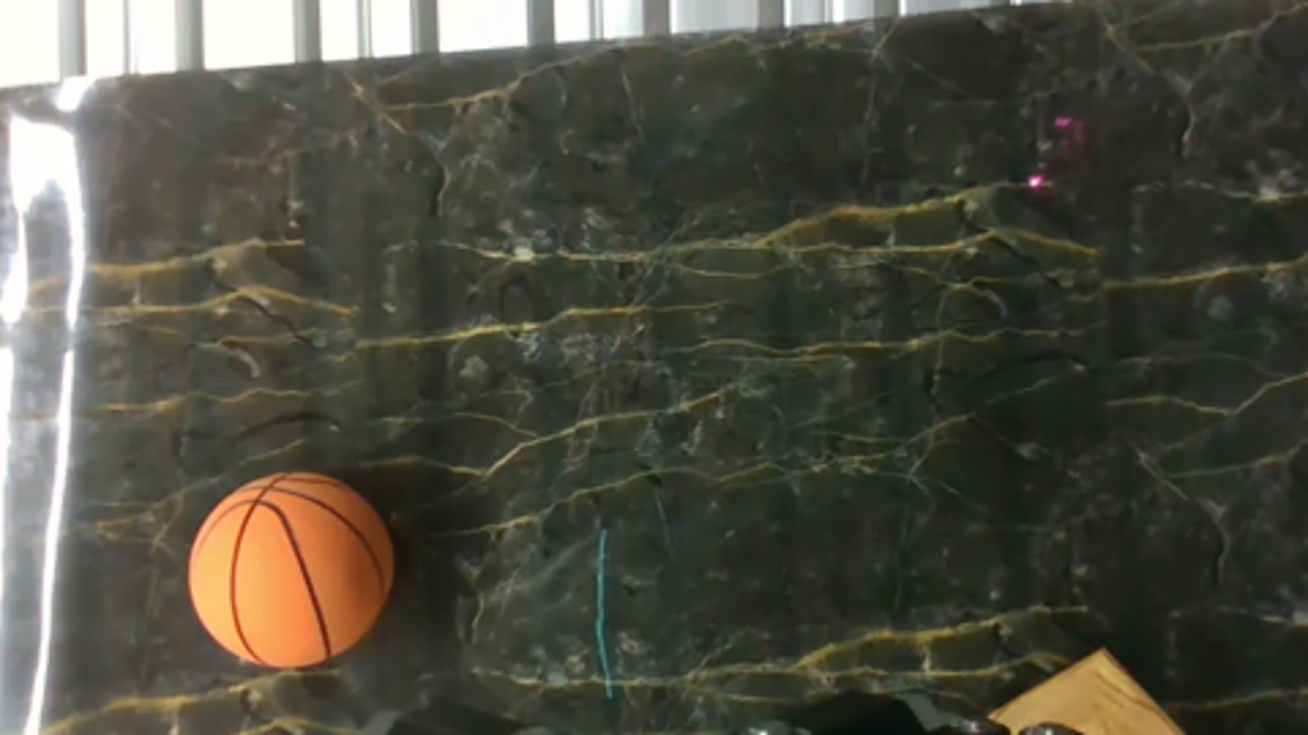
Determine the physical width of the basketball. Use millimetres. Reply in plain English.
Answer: Roughly 59 mm.
